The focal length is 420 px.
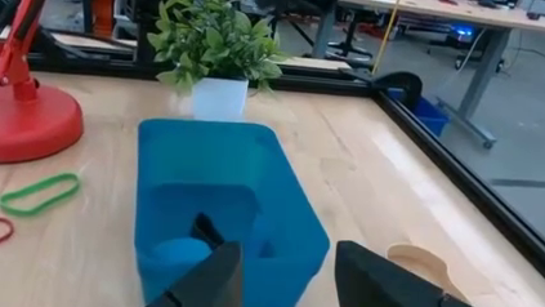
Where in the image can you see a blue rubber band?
(204, 231)

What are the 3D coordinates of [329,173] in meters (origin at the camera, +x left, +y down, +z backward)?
(-0.065, 0.024, -0.492)

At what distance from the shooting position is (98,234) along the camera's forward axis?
1.102ft

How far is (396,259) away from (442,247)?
0.07 m

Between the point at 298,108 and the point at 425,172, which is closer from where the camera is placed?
the point at 425,172

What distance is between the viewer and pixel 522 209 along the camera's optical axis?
7.197 feet

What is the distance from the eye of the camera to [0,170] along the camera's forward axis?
15.03 inches

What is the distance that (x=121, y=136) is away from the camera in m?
0.48

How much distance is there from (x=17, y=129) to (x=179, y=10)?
0.22m

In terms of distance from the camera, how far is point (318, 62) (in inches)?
31.90

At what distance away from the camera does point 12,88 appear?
47.1 cm

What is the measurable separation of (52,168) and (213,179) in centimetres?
16.1

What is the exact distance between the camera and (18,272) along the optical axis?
0.937 ft

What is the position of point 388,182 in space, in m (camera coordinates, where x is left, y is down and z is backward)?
(-0.135, 0.035, -0.496)

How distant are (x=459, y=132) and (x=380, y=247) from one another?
9.277ft

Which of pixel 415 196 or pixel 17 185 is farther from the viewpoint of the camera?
pixel 415 196

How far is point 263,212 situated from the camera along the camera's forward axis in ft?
1.31

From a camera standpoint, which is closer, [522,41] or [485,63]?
[485,63]
